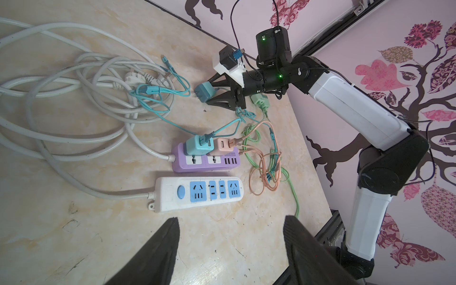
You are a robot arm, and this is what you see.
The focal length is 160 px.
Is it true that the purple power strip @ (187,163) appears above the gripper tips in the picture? yes
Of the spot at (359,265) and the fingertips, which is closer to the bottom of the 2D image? the spot at (359,265)
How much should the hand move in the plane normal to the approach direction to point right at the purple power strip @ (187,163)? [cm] left 7.8 cm and down 9.1 cm
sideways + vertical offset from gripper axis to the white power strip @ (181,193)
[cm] left 8.2 cm and down 11.7 cm
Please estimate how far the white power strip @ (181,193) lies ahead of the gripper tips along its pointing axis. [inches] 5.6 in
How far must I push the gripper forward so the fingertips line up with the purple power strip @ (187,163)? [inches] 7.3 in
